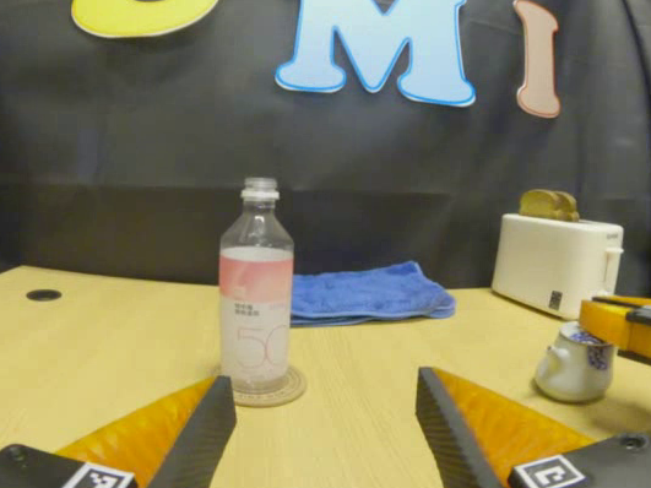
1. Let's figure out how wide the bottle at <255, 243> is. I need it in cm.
5.9 cm
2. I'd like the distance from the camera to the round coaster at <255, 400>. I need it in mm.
304 mm
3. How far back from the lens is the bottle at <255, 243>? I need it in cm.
31.4 cm
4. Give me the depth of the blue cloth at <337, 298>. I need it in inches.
22.4 in
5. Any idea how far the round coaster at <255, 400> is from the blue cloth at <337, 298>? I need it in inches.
11.1 in
